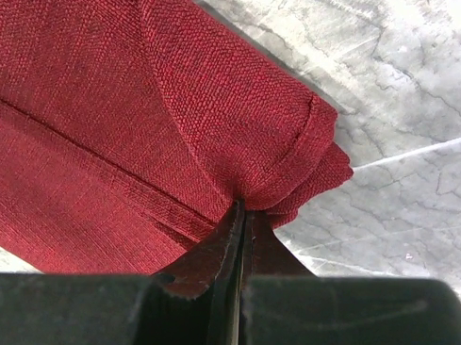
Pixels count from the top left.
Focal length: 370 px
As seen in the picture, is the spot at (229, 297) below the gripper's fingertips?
Yes.
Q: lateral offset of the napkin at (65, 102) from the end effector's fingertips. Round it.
That's 0.07 m to the left.
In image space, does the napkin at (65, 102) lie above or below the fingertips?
In the photo, the napkin at (65, 102) is above the fingertips.
